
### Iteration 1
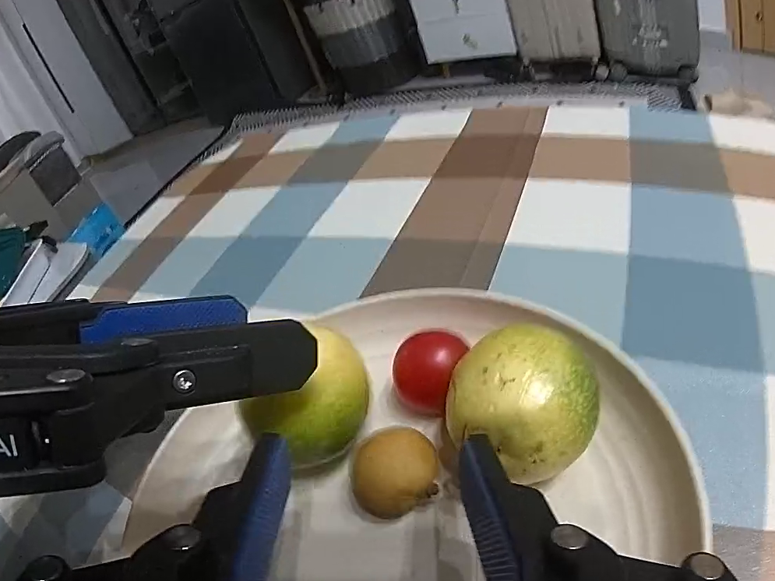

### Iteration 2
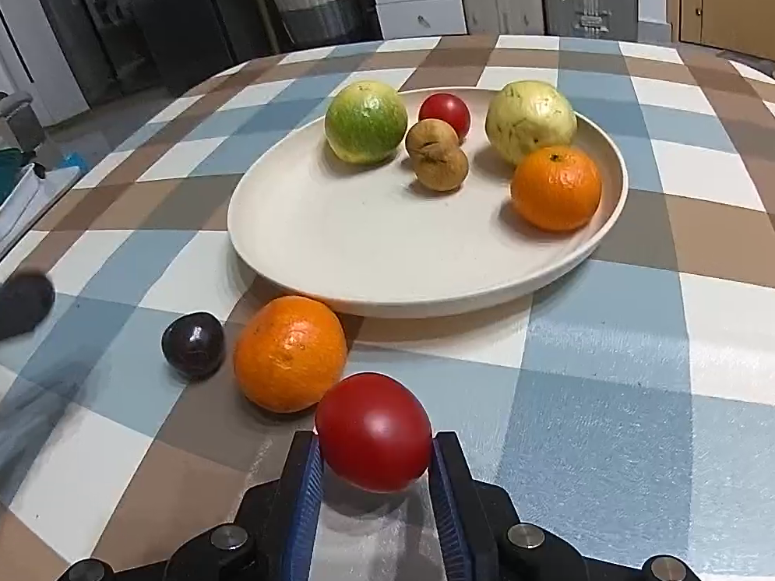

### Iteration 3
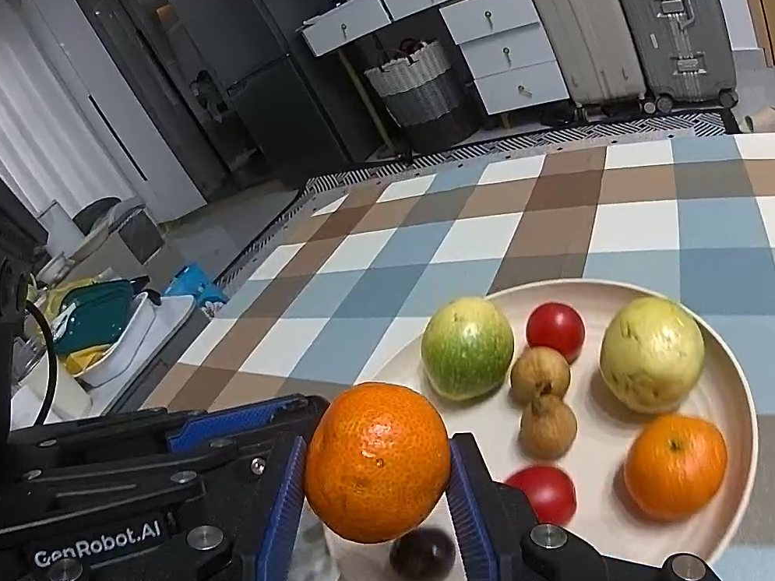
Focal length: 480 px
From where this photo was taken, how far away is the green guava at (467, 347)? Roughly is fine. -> 0.22 metres.
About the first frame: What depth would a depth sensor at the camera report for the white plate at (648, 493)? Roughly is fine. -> 0.13 metres.
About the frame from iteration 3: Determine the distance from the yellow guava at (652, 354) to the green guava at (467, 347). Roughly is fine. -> 0.09 metres.
